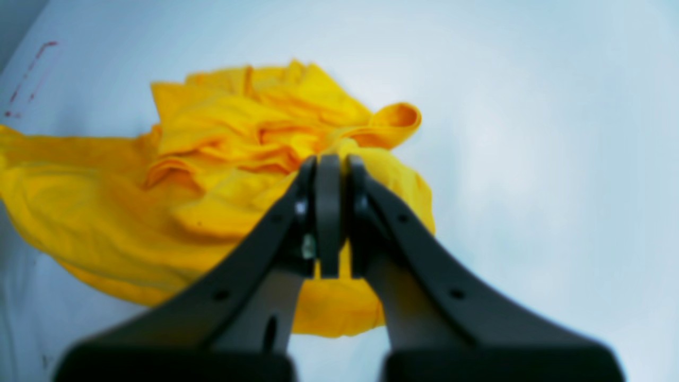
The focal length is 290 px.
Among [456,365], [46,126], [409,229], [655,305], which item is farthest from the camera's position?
[46,126]

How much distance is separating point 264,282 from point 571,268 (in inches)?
10.24

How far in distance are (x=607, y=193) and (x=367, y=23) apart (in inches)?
12.19

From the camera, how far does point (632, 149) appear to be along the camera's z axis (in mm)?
240

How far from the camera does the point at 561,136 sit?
25.8 cm

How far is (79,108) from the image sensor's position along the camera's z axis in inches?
17.67

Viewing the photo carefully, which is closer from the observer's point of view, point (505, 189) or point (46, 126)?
point (505, 189)

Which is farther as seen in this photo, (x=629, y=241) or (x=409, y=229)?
(x=629, y=241)

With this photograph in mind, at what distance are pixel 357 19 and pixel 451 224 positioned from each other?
284 mm

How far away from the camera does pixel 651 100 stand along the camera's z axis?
249 mm

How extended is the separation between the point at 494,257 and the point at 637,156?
0.145m

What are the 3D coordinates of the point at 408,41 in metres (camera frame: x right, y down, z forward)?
(0.078, -0.173, 0.334)

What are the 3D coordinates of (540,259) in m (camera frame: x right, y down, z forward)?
(0.162, 0.055, 0.234)

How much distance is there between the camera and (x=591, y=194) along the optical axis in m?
0.238

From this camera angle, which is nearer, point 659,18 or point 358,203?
point 358,203

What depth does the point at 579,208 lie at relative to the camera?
23.8cm

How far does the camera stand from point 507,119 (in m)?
0.274

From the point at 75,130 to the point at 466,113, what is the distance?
0.544 meters

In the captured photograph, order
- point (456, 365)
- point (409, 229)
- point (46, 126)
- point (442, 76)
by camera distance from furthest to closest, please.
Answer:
point (46, 126)
point (442, 76)
point (409, 229)
point (456, 365)

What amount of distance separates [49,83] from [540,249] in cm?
74.7

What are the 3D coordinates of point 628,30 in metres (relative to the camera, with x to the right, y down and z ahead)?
(0.283, -0.158, 0.280)

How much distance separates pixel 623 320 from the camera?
0.211 metres

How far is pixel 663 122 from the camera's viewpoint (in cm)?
24.1
